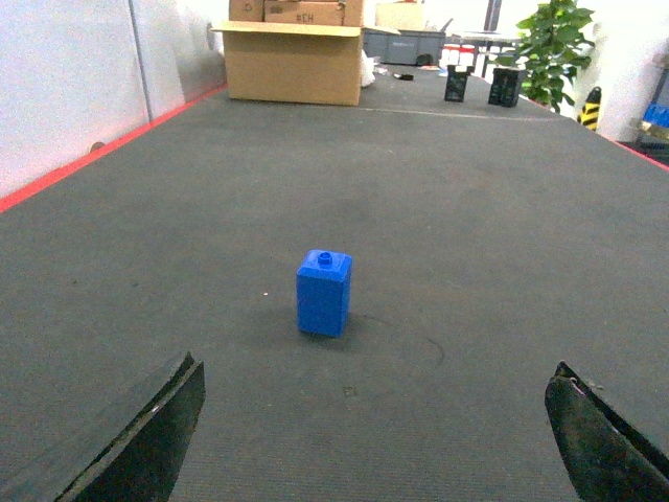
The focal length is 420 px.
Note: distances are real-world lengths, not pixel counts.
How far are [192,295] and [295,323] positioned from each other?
0.125 meters

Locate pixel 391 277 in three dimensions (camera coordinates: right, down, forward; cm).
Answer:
(5.7, 2.0, 51.5)

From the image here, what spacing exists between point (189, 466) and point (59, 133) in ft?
2.534

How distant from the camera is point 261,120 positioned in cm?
120.7

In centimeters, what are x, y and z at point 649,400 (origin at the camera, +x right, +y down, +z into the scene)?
(26.4, 12.0, 36.2)

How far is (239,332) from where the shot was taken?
41.7 centimetres

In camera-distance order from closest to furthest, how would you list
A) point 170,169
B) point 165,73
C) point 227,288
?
1. point 227,288
2. point 170,169
3. point 165,73

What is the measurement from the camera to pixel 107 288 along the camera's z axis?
471 mm

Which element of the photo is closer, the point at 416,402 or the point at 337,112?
the point at 416,402

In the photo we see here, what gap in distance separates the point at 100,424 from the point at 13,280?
0.523 metres

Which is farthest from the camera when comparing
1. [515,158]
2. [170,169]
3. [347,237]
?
[515,158]

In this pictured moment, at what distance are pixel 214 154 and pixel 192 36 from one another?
0.767 metres

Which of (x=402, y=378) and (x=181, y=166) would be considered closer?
(x=402, y=378)

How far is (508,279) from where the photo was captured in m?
0.523

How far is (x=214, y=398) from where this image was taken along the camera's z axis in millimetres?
345

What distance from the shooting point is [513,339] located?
424 millimetres

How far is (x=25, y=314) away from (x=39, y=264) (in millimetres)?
108

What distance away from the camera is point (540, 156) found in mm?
1021

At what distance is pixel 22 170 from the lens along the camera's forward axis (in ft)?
2.344

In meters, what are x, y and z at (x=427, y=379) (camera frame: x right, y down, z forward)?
(0.073, 0.104, 0.374)

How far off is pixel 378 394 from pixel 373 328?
3.35 inches

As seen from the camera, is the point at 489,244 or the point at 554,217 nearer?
the point at 489,244

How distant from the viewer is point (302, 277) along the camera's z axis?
38.7cm
